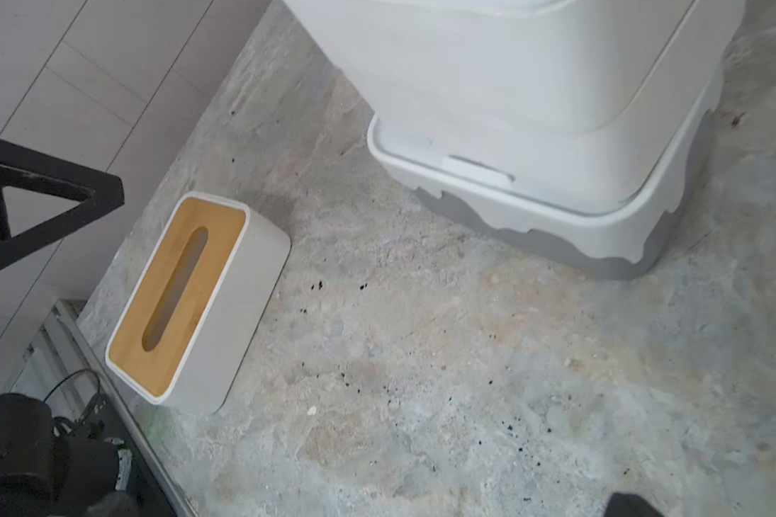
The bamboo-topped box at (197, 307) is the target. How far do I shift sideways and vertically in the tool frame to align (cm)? left 16 cm; down 15 cm
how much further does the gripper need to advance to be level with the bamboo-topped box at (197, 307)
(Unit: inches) roughly 12 in
